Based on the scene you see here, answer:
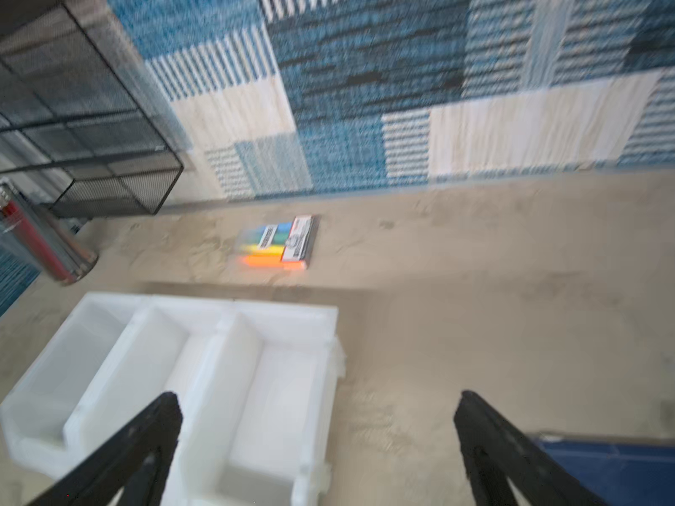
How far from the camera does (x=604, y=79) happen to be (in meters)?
0.366

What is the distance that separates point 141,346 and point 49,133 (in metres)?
0.535

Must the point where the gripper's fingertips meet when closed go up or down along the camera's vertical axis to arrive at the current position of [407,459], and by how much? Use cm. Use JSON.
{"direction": "down", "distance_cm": 12.3}

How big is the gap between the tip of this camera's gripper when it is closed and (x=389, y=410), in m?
0.223

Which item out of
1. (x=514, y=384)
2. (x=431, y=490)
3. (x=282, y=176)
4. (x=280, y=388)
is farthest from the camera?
(x=282, y=176)

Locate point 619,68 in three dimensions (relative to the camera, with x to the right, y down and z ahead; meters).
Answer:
(0.329, -0.204, 0.355)

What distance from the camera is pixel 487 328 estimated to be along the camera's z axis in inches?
12.52

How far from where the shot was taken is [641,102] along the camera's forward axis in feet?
1.237

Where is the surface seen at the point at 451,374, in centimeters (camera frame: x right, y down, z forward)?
(11.3, 11.5, 29.7)

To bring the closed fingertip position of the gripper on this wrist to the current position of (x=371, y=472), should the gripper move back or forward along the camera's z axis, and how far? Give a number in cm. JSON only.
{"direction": "forward", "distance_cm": 16.6}

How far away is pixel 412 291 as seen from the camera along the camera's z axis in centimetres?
36.3

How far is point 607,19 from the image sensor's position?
0.327 meters

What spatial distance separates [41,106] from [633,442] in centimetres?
92.2

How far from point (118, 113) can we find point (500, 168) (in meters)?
0.656

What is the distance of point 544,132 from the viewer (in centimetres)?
41.9

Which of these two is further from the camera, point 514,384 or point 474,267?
point 474,267

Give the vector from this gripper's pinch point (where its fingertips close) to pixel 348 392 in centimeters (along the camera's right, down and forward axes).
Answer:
(1.8, 8.8, 21.0)

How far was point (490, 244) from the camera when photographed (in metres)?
0.380

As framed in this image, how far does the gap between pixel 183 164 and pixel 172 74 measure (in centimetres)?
15.1

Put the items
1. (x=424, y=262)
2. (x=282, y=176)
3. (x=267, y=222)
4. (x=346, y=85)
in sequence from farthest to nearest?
1. (x=282, y=176)
2. (x=267, y=222)
3. (x=346, y=85)
4. (x=424, y=262)

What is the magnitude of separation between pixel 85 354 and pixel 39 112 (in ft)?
1.539

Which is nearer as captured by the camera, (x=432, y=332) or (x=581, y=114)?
(x=432, y=332)

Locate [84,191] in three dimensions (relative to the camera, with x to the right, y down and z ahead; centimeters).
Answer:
(-58.1, -13.3, 61.3)

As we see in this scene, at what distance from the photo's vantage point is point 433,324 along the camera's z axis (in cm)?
33.1

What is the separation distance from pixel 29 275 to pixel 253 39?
71.7cm

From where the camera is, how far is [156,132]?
48.6 cm
